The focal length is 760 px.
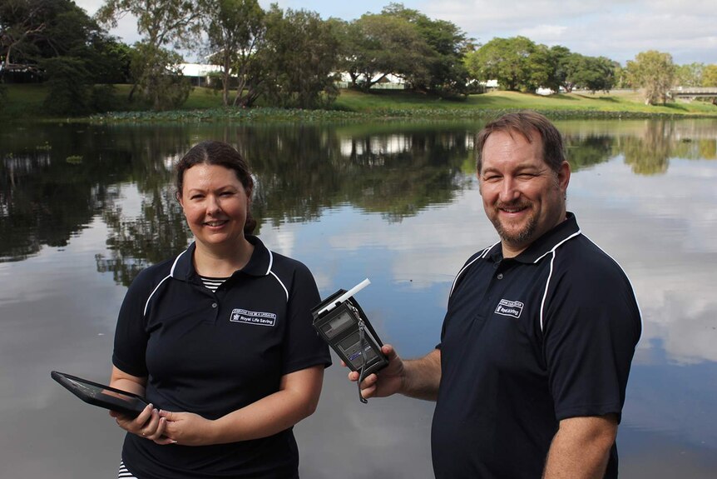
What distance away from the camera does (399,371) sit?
2777mm

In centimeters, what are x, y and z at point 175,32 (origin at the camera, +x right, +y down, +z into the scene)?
(-1477, -1669, 6181)

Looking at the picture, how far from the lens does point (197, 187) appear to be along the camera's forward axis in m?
2.89

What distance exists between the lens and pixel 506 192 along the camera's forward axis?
2.48m

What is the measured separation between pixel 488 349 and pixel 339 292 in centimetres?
50

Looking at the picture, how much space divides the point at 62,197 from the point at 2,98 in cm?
4146

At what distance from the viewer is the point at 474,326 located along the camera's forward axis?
2441 millimetres

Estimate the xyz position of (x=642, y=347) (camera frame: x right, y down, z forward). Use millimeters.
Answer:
(2382, 907, 6406)

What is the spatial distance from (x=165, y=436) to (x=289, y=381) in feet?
1.55

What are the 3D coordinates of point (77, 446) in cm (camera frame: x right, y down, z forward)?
(-176, 129, 479)

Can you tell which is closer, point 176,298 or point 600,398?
point 600,398

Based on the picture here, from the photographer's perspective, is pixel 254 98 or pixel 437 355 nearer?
pixel 437 355

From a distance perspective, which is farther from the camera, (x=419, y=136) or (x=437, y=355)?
(x=419, y=136)

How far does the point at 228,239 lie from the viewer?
287cm

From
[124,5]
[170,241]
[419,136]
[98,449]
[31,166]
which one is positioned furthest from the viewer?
[124,5]

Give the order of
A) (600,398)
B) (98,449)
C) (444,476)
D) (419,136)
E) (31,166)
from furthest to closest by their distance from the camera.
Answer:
1. (419,136)
2. (31,166)
3. (98,449)
4. (444,476)
5. (600,398)

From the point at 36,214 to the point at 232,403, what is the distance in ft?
39.3

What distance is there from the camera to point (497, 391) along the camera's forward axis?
2.32m

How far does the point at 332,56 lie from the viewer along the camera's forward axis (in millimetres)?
65125

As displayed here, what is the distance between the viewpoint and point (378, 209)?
1417 centimetres

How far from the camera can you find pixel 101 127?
44375 mm

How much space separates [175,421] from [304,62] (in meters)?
62.8

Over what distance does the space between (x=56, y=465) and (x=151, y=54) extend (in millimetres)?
56811
